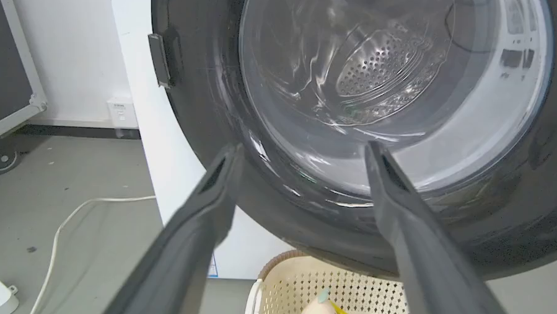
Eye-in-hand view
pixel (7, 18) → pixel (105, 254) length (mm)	722
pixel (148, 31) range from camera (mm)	365
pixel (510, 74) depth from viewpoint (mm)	358
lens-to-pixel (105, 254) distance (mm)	733
